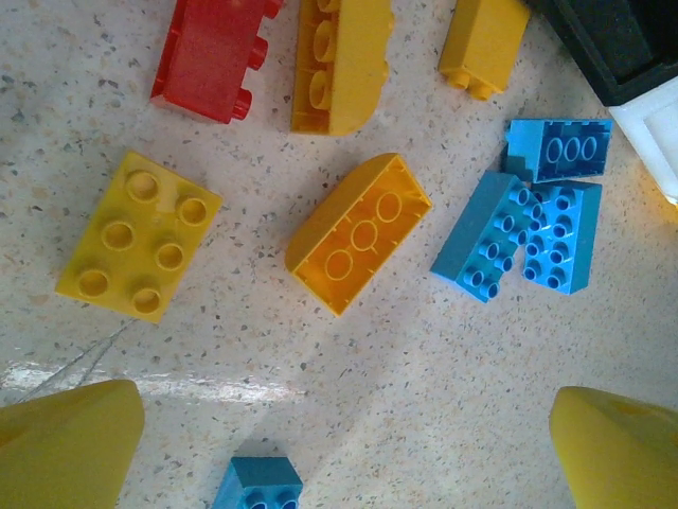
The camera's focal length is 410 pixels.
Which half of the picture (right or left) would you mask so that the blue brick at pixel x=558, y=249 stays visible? left
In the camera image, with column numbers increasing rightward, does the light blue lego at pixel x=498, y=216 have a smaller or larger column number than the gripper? larger
